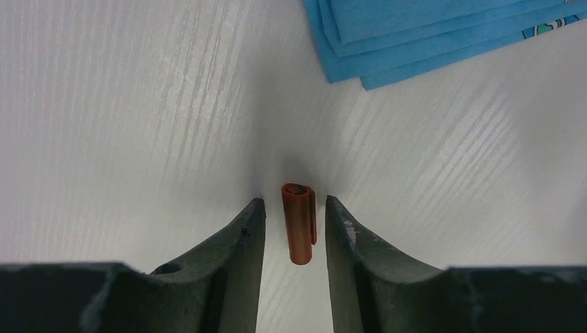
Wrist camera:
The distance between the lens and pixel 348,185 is 147mm.
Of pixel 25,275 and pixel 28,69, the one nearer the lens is pixel 25,275.
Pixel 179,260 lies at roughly 81mm from the camera.
